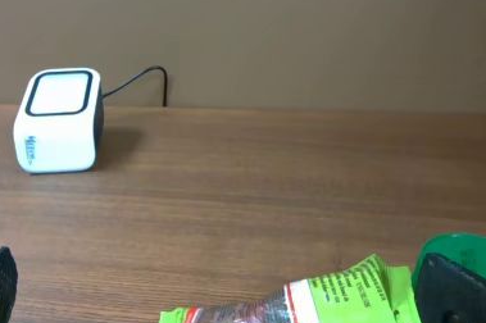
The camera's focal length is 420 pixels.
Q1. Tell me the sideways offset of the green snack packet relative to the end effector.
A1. right by 2.8 inches

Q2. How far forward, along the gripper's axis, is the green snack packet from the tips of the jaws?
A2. 3.7 inches

